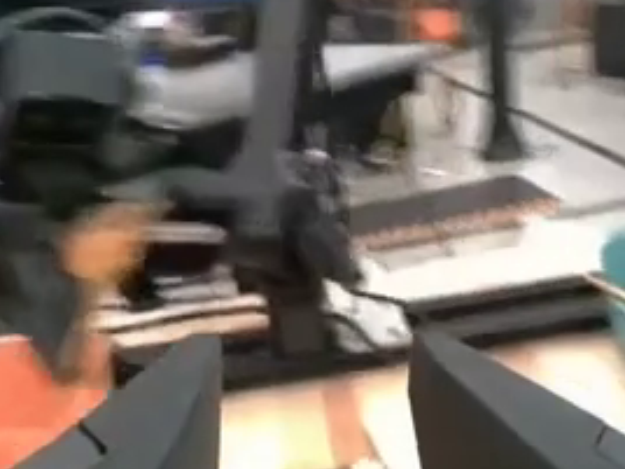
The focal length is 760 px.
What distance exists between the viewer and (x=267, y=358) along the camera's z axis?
634mm

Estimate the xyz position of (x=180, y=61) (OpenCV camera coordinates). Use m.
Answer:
(-0.282, -0.366, 1.591)

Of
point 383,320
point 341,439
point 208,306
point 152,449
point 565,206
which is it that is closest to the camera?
point 152,449

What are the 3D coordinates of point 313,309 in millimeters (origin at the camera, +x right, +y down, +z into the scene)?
(0, 59, 604)

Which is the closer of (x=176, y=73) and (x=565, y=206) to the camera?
(x=176, y=73)

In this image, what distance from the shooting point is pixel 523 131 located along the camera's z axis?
164.30 inches

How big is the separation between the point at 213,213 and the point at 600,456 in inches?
12.80

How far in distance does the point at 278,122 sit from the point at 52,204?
0.263 metres

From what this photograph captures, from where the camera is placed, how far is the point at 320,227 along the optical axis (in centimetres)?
57.1

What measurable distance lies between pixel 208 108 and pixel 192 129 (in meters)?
0.095

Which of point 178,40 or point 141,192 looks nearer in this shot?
point 141,192

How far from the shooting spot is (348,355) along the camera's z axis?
618 millimetres

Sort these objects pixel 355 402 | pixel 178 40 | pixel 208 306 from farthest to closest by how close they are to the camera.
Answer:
pixel 178 40 → pixel 208 306 → pixel 355 402

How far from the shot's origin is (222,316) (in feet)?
2.334

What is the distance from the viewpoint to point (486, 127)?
4.059 m

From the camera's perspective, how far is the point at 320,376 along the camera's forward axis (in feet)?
2.052

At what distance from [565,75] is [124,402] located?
5354 millimetres

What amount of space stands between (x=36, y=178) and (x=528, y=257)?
0.537m

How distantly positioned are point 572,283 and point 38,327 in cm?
49.9

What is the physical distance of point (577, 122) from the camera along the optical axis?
4.237 metres

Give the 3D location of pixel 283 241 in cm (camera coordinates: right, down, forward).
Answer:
(-2.3, 0.5, 55.6)

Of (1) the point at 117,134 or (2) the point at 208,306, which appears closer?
(1) the point at 117,134

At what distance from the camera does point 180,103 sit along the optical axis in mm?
1184
